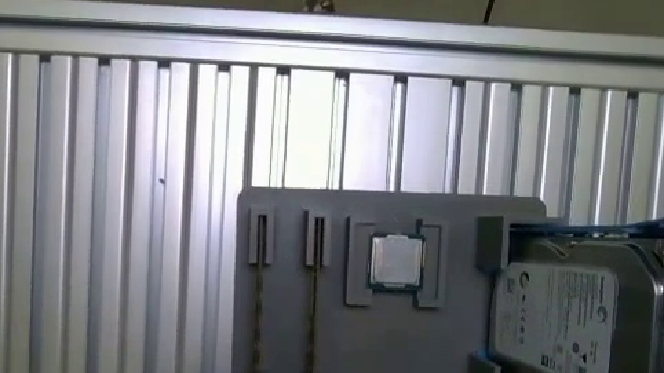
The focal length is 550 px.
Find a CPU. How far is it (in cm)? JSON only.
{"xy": [396, 263], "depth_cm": 35.1}
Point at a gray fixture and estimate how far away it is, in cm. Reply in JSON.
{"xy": [378, 359], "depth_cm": 36.6}
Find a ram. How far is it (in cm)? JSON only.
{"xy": [312, 332], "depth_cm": 36.3}
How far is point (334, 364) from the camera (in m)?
0.367
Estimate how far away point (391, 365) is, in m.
0.366
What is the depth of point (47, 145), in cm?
36.4
